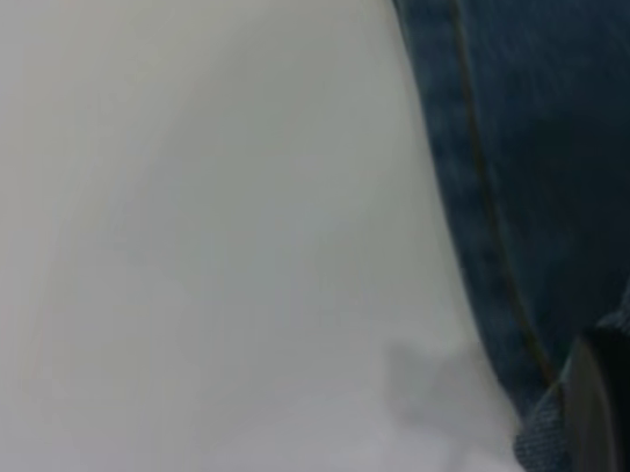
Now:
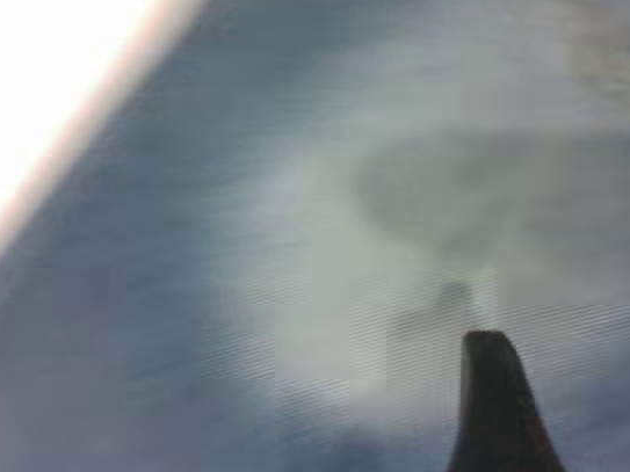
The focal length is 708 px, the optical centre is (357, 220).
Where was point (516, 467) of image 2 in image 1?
on the gripper
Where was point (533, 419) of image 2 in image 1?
on the gripper
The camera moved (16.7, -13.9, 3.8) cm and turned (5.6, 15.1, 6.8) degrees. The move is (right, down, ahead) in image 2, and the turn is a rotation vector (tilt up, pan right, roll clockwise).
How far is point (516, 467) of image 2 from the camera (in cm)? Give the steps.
Match in image 1: it moves with the camera, so can't triangulate
Depth ≈ 8.4 cm
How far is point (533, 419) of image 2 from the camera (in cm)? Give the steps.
Match in image 1: it moves with the camera, so can't triangulate
Depth ≈ 9.6 cm
